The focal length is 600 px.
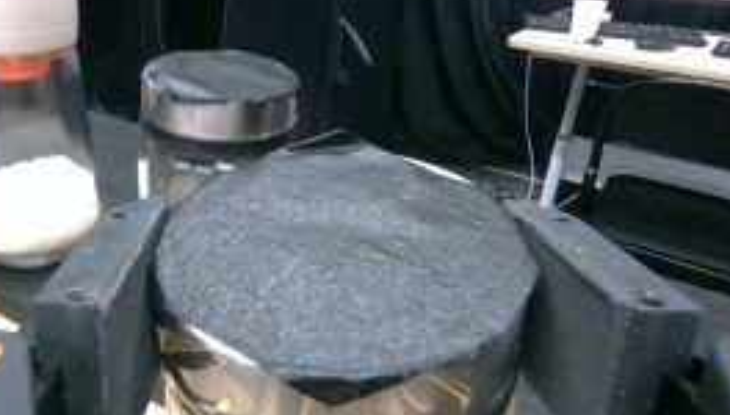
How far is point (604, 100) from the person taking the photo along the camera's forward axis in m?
1.914

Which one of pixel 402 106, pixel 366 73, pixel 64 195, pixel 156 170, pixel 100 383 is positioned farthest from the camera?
pixel 402 106

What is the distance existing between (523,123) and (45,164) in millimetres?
2131

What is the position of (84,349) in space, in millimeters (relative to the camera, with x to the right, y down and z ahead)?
(-30, 15, 60)

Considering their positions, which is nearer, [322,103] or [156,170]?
[156,170]

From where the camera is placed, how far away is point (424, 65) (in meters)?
2.318

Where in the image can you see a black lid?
[347, 253]

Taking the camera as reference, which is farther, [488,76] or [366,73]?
[488,76]

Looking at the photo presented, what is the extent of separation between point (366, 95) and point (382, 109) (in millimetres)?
212

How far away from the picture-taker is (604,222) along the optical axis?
4.532ft

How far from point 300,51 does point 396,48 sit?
0.628 meters

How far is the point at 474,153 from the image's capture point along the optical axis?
7.898 feet

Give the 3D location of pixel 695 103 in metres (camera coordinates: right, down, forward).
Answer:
(0.578, -0.185, 1.148)

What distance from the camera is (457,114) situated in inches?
92.64

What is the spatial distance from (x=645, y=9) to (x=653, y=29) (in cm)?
14.0

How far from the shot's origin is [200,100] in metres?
0.180

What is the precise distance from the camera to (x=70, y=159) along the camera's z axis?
10.02 inches

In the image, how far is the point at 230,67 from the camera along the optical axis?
207 millimetres
